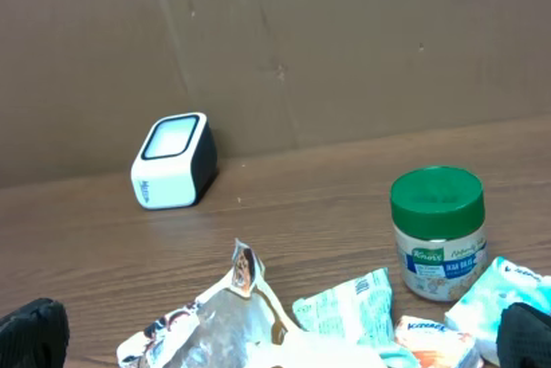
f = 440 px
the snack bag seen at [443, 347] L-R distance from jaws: right: 9.2 centimeters
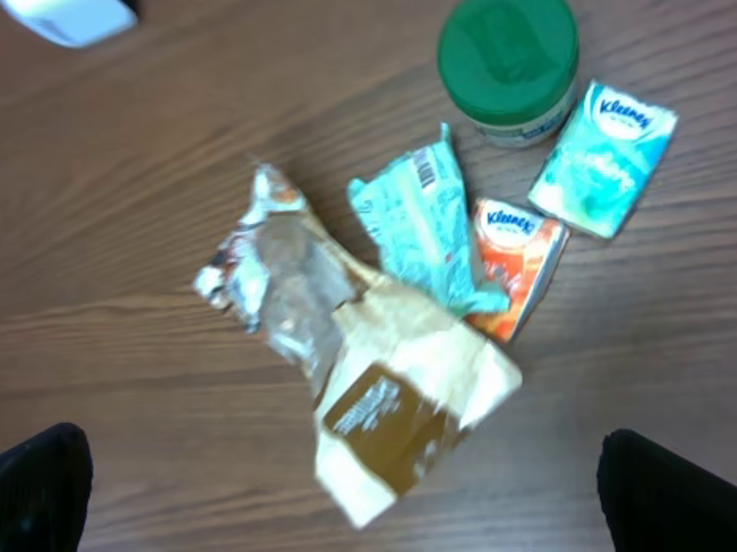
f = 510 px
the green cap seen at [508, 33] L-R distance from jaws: right: 7.2 centimeters
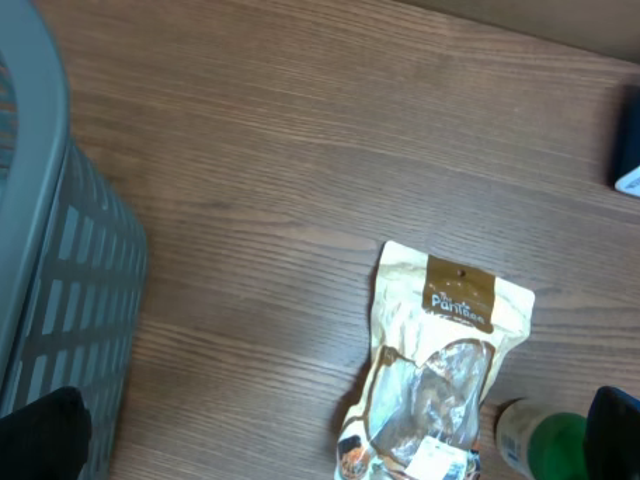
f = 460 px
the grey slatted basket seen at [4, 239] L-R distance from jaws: left: 10.4 centimeters
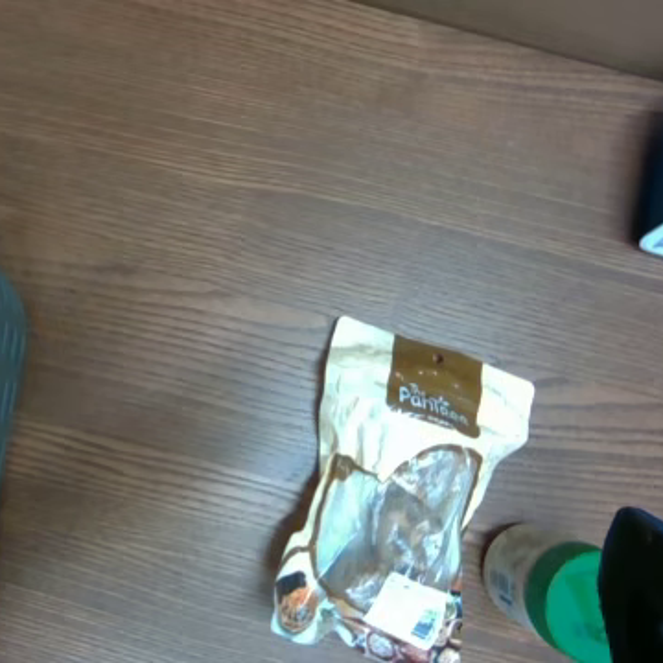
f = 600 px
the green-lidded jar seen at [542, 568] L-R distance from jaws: right: 18.1 centimeters
